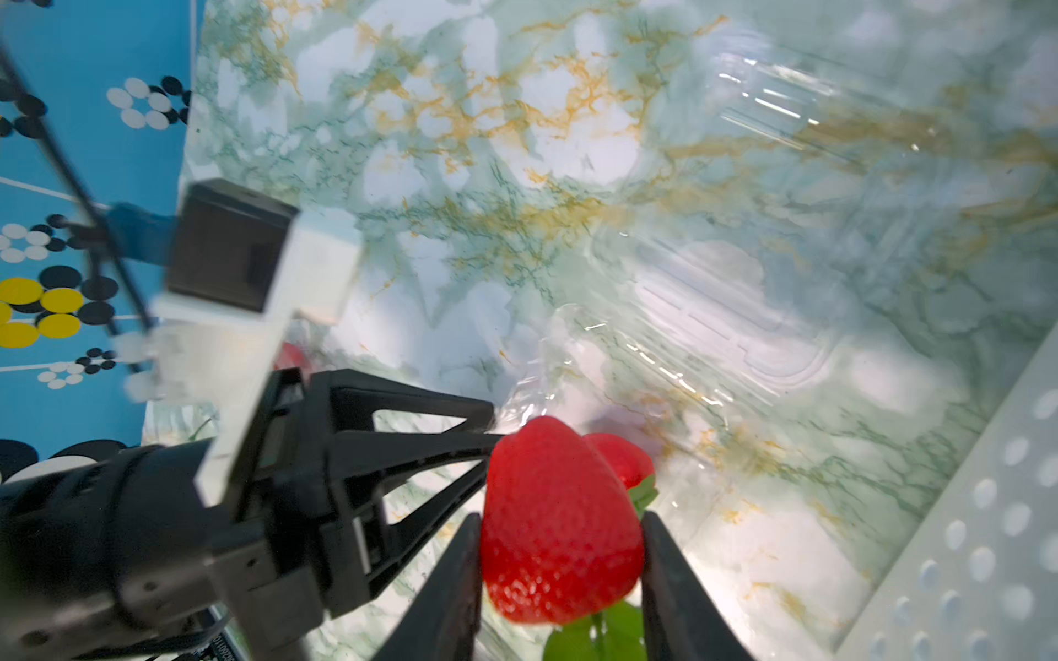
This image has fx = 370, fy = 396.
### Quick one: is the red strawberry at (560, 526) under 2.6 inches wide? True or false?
true

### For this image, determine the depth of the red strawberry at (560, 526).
That's 8.0 centimeters.

